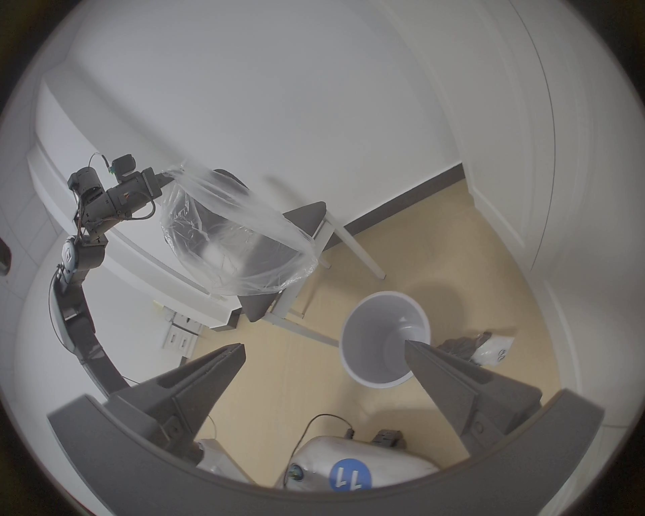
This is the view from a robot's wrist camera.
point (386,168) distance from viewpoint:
715 mm
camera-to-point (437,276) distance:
568 mm
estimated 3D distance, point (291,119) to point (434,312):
908 mm
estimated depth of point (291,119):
586 mm
